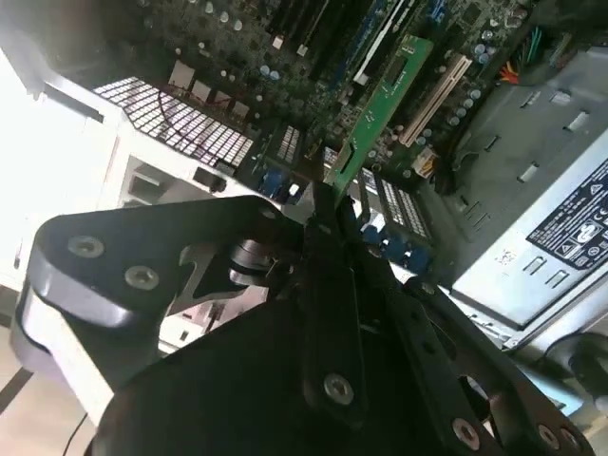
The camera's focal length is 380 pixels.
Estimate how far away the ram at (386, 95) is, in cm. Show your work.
Real size: about 6.9 cm
Endpoints: (333, 186), (421, 38)
Apparent size = sqrt((421 - 333)^2 + (186 - 38)^2) = 172 px
Distance = focal length * real size / apparent size = 380 * 6.9 / 172 = 15.2 cm
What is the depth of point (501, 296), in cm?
25.8
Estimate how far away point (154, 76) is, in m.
0.32
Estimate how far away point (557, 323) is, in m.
0.47
